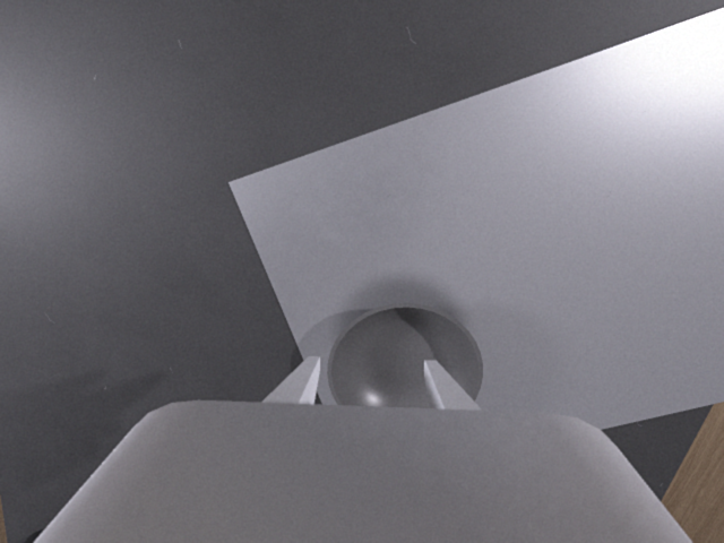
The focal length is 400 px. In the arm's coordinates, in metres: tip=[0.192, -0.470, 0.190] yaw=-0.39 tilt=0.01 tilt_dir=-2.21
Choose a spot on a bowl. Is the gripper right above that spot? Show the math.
Bowl: pixel (397, 355)
Where the gripper would land: (375, 254)
Offset right in the picture ≈ 0.019 m
Offset up in the picture ≈ -0.078 m
Picture right, in the arm's axes = (cos(yaw), sin(yaw)) = (cos(-0.39), sin(-0.39)) = (0.925, -0.380)
Picture up, in the arm's axes = (-sin(yaw), cos(yaw)) = (0.380, 0.925)
Move = offset right × picture right + offset up × picture up = 0.019 × (0.925, -0.380) + (-0.078) × (0.380, 0.925) = (-0.012, -0.079) m
Goal = tip + move = (0.192, -0.470) + (-0.012, -0.079) = (0.180, -0.549) m
Distance to move = √((-0.012)² + (-0.079)²) = 0.080 m
Lined up (within 0.02 m)? 0.080 ≥ 0.02, so no
